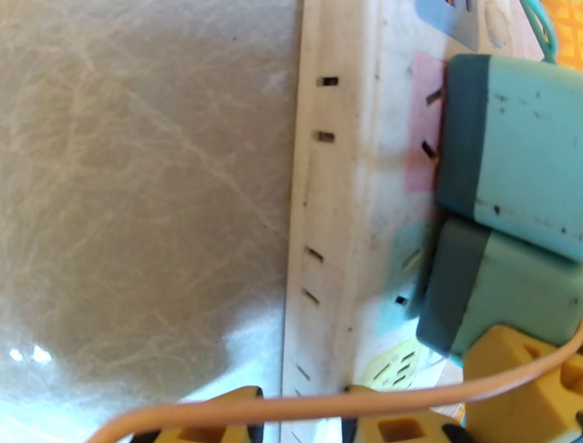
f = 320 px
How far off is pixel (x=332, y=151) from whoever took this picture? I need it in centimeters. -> 6.5 cm
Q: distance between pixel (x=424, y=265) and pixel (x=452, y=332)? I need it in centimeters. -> 2.0 cm
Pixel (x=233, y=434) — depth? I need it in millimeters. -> 60 mm
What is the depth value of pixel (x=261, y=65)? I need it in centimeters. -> 7.3 cm
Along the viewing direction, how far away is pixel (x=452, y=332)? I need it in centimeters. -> 7.0 cm
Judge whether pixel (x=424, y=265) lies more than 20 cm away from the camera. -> no
